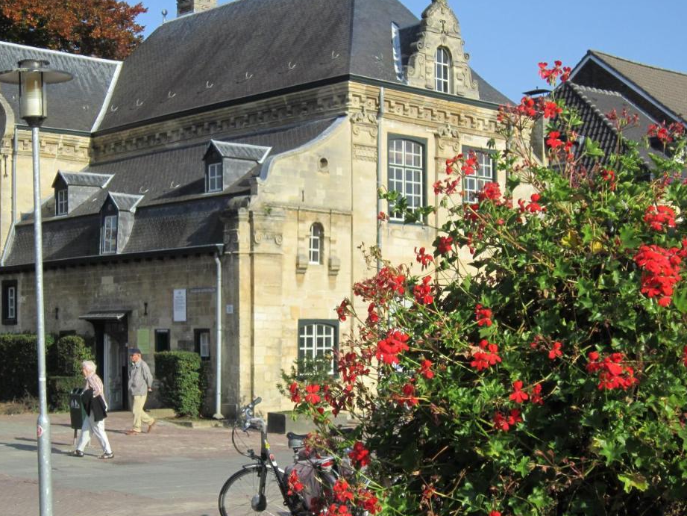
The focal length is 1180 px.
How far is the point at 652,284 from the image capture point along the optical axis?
15.6ft

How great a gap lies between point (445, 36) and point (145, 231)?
387 inches

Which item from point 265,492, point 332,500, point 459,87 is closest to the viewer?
point 332,500

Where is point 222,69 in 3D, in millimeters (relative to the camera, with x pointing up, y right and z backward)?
(5717, -3661, -35682)

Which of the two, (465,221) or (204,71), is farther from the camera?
(204,71)

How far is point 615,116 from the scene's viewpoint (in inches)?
252

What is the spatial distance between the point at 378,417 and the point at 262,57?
2978 centimetres

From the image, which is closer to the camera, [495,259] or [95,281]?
[495,259]

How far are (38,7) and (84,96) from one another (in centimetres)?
476

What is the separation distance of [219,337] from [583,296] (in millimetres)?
23386

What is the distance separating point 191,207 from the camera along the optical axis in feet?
98.1

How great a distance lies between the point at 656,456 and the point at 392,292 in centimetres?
153

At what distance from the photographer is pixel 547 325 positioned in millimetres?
5035

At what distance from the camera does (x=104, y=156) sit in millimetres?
38034

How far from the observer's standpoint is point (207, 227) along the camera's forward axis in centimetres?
2898

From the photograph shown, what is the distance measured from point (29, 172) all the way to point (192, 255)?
1028 cm

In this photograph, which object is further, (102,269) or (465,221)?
(102,269)

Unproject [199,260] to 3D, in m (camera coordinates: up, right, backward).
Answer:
(-0.05, -3.53, -28.89)

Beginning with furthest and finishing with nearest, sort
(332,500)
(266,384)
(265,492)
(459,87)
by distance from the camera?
(459,87)
(266,384)
(265,492)
(332,500)

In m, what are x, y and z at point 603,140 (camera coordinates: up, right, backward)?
(4.31, 9.51, -42.98)

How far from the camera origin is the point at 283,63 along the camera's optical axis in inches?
1312

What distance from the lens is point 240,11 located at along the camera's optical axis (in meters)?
37.7

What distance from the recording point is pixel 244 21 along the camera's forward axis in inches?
1458
